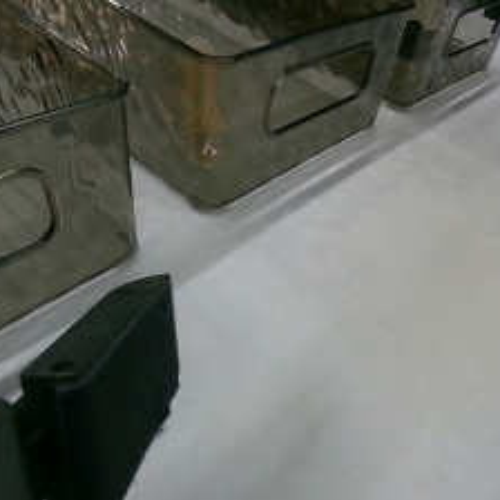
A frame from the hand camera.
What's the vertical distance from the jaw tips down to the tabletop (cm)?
7.4 cm.

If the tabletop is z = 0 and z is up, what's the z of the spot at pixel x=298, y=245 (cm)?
0.0 cm.

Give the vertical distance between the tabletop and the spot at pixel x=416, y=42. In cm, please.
4.8 cm.

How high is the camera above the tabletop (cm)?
15.8 cm.

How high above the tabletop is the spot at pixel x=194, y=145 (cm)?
3.5 cm.

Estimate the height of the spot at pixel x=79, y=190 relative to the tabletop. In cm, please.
4.6 cm.

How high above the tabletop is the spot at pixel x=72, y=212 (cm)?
3.8 cm.

